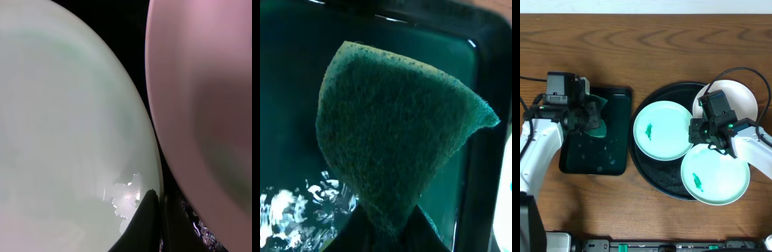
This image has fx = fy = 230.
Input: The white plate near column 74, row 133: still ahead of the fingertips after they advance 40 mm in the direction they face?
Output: Nope
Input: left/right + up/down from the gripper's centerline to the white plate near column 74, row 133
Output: The move is 39 mm to the left and 22 mm up.
